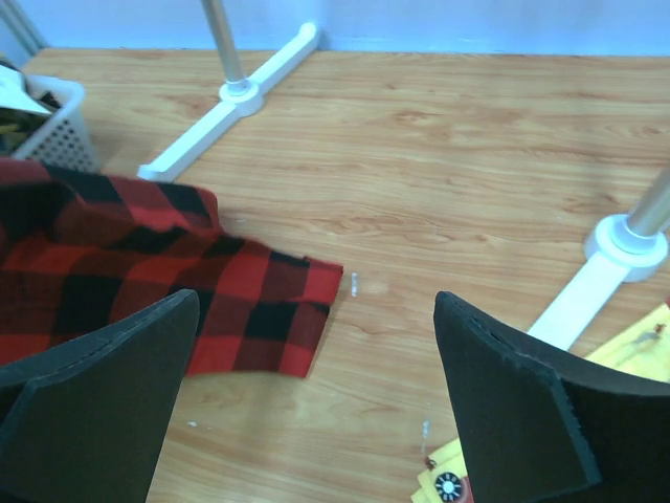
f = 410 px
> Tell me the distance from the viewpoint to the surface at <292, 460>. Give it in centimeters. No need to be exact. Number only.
31
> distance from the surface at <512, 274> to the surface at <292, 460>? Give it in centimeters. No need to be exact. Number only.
25
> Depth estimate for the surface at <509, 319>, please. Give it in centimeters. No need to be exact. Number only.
36
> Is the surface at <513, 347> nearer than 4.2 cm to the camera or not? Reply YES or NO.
NO.
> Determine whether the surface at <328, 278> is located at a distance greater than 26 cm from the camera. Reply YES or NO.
YES.
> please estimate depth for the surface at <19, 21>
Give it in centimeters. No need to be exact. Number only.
78
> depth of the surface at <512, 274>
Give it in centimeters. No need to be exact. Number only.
38
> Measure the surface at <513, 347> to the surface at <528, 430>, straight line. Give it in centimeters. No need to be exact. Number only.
2
